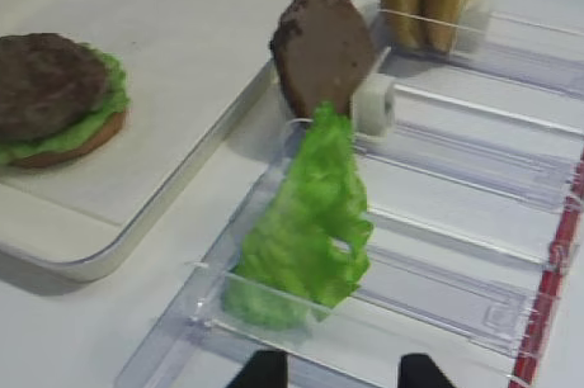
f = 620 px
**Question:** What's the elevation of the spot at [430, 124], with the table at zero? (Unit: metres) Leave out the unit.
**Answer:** 0.000

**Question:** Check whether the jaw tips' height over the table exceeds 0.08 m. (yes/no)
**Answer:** Yes

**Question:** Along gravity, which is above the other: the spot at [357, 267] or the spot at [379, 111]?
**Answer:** spot at [357, 267]

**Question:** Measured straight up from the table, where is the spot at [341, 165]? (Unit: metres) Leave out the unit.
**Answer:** 0.088

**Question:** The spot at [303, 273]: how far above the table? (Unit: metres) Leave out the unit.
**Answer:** 0.039

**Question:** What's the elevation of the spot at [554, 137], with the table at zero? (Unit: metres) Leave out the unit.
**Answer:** 0.000

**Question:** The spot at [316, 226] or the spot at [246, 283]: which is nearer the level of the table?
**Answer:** spot at [246, 283]

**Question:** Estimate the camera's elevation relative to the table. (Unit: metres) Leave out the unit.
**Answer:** 0.285

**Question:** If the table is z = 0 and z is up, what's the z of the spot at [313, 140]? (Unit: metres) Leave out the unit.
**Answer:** 0.086

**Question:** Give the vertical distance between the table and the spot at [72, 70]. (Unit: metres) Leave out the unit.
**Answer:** 0.040

